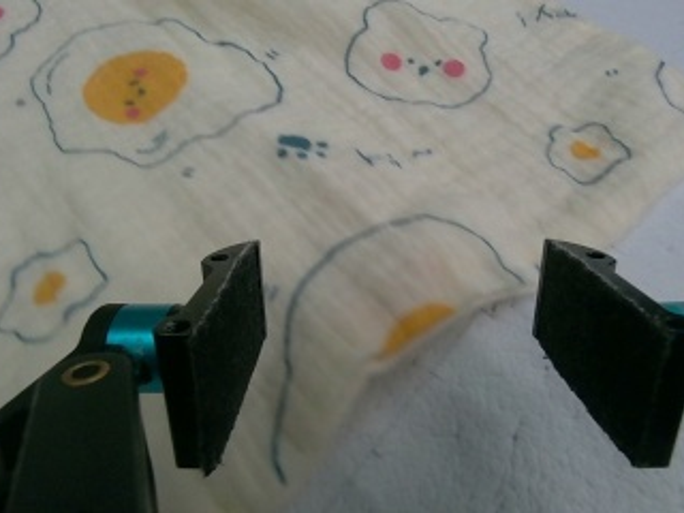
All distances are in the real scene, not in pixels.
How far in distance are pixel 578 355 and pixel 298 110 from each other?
0.121 m

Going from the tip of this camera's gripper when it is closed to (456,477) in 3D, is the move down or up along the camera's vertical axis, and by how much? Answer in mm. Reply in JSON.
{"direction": "down", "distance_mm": 43}

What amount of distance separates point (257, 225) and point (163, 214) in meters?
0.028

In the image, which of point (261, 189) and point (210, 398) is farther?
point (261, 189)

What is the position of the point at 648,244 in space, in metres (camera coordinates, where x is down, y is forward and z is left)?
(-0.004, 0.139, -0.094)

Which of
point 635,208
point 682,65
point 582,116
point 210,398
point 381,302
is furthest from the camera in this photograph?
point 682,65

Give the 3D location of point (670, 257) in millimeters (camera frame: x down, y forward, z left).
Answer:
(0, 137, -99)

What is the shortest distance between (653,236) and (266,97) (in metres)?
0.136

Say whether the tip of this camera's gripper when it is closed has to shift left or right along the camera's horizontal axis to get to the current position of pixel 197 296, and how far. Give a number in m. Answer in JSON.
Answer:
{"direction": "left", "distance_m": 0.036}

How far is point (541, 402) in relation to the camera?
0.369 ft

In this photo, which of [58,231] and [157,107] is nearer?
[58,231]

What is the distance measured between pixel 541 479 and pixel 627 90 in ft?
0.502

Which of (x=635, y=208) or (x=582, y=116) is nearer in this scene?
(x=635, y=208)

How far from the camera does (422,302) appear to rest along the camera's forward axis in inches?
4.94

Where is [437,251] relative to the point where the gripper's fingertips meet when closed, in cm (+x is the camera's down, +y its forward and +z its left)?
(-0.8, 2.2, -1.6)

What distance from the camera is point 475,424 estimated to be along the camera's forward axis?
0.109 meters

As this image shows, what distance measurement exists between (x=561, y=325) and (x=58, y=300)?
0.395ft

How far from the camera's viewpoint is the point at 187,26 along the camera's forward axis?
0.186m

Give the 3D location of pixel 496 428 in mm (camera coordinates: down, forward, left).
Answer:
(41, 109, -37)

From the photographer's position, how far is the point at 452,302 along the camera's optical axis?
0.413 feet

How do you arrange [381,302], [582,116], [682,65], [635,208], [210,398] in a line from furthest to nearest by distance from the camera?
[682,65], [582,116], [635,208], [381,302], [210,398]

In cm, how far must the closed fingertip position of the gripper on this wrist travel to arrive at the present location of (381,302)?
1.4

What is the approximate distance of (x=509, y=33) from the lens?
195 mm

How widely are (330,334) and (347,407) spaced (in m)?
0.019

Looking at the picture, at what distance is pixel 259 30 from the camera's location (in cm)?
18.7

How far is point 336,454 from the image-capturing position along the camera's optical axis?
10.4cm

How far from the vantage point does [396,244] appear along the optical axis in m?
0.135
